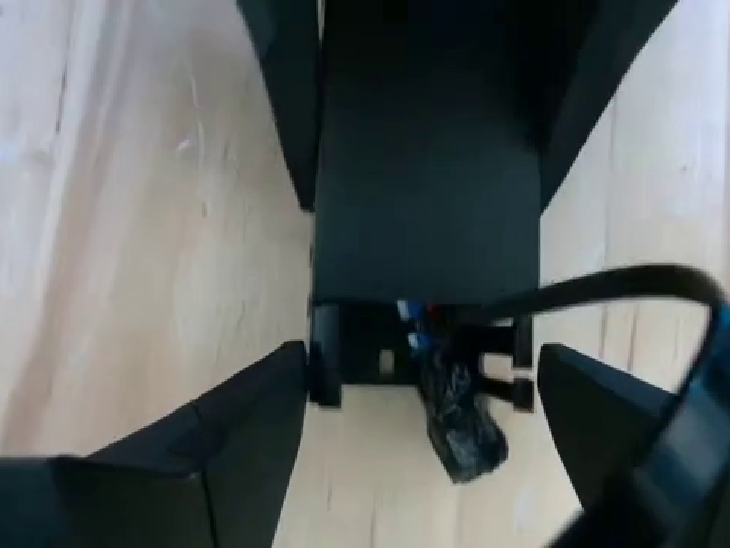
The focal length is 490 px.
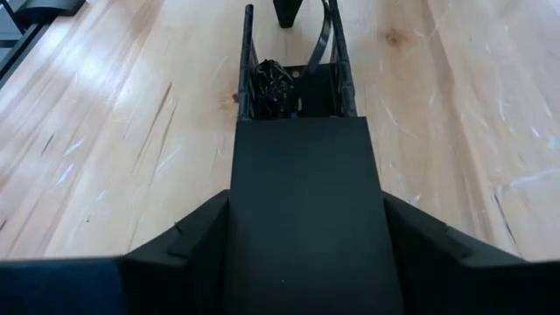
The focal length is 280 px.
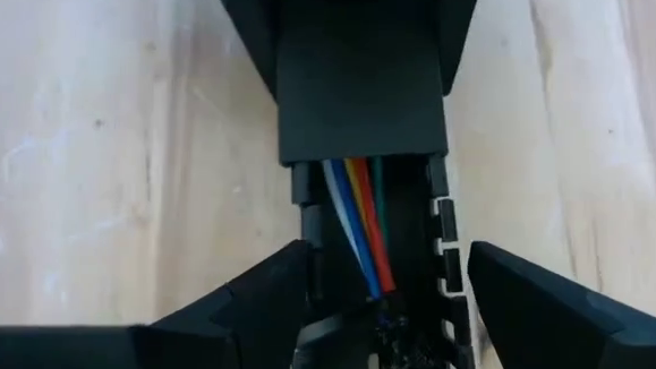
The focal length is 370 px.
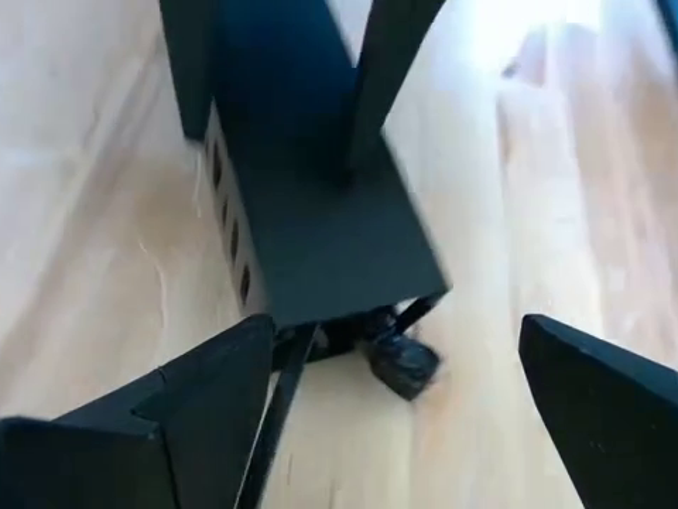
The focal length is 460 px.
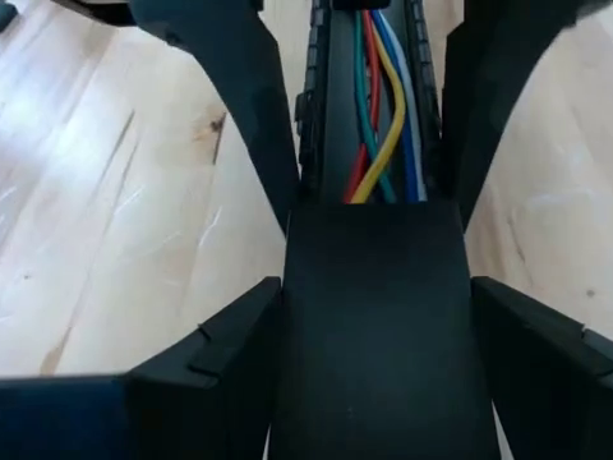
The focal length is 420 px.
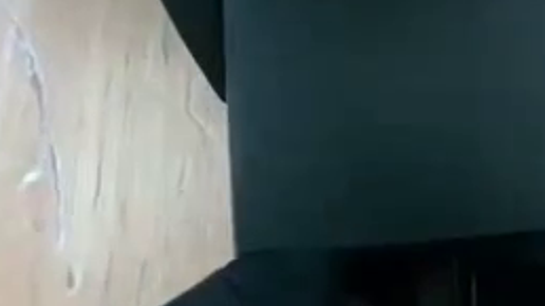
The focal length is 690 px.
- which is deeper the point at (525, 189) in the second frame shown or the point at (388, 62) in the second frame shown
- the point at (388, 62) in the second frame shown
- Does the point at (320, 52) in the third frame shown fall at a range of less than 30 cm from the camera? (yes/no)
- yes
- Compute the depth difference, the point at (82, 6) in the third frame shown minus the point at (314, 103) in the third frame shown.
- 5.8 cm
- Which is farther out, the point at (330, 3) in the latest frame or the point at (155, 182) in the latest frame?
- the point at (155, 182) in the latest frame
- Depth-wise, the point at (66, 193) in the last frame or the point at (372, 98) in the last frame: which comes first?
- the point at (372, 98) in the last frame
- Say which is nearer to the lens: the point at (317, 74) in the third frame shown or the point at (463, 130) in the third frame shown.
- the point at (317, 74) in the third frame shown
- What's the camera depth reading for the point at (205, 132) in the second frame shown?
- 17.0 cm
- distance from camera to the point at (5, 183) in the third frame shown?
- 15.7 cm
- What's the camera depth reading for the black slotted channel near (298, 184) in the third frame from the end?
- 14.0 cm
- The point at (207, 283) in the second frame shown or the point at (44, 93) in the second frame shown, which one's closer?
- the point at (207, 283) in the second frame shown
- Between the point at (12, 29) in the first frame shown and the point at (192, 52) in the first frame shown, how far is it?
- 5.2 cm
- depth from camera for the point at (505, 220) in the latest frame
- 7.7 cm
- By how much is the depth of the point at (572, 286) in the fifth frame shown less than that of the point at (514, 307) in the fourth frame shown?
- 4.7 cm
